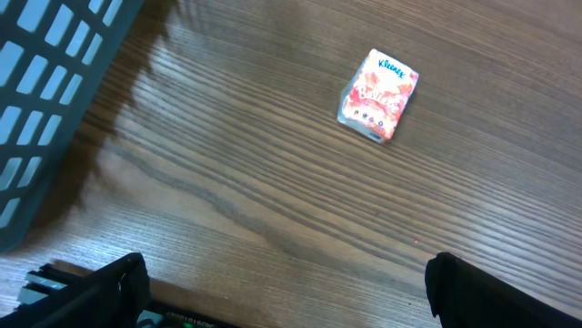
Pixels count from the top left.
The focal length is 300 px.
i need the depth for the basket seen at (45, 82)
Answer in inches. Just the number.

8

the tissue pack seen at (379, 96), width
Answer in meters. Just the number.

0.06

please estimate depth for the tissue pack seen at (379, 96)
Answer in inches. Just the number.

11

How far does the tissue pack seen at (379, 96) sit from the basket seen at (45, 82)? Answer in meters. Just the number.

0.26

